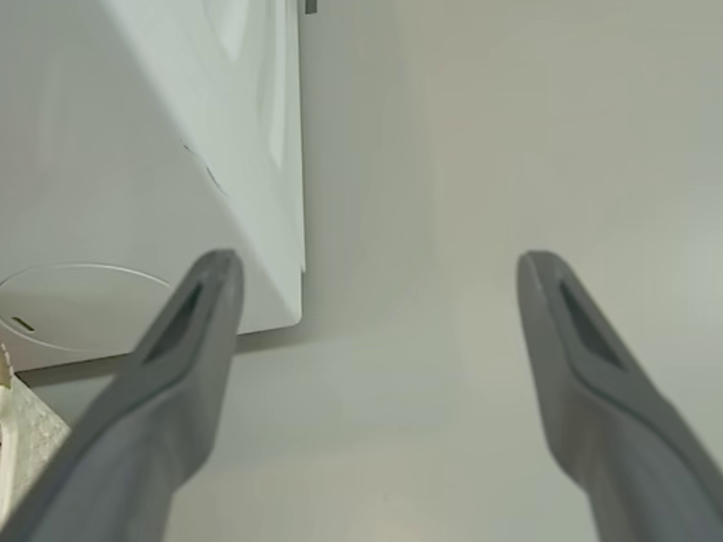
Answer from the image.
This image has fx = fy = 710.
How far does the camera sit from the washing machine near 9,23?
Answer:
Close to 22.9 cm.
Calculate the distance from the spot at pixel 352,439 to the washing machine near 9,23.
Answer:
It comes to 26.1 cm.
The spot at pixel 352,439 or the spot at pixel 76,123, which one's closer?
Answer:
The spot at pixel 76,123 is closer to the camera.
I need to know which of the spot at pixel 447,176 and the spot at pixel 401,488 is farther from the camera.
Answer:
The spot at pixel 447,176 lies farther out.
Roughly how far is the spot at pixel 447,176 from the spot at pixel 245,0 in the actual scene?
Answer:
~17.7 cm
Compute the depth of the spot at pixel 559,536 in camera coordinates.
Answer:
Close to 33.3 cm.
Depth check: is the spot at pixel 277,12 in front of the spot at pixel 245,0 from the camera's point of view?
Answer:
no
